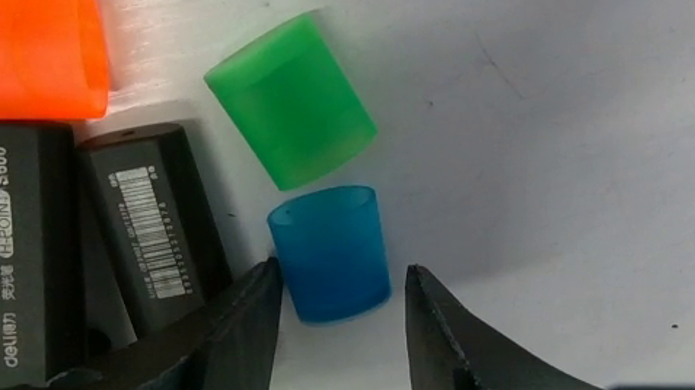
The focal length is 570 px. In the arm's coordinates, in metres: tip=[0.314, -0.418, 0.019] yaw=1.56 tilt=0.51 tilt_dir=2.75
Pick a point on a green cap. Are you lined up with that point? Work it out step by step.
Green cap: pixel (283, 88)
Going straight down, the gripper lands at: (341, 276)
Offset right in the picture ~ -0.013 m
Offset up in the picture ~ 0.051 m
Picture right, in the arm's axes = (cos(yaw), sin(yaw)) = (cos(1.56), sin(1.56)) = (0.011, 1.000)
Picture up, in the arm's axes = (-sin(yaw), cos(yaw)) = (-1.000, 0.011)
Move = offset right * picture right + offset up * picture up = -0.013 * (0.011, 1.000) + 0.051 * (-1.000, 0.011) = (-0.051, -0.012) m
New position = tip + move = (0.314, -0.418) + (-0.051, -0.012) = (0.263, -0.430) m
Distance to move = sqrt((-0.051)**2 + (-0.012)**2) = 0.052 m
Lined up (within 0.02 m)? 0.052 >= 0.02, so no
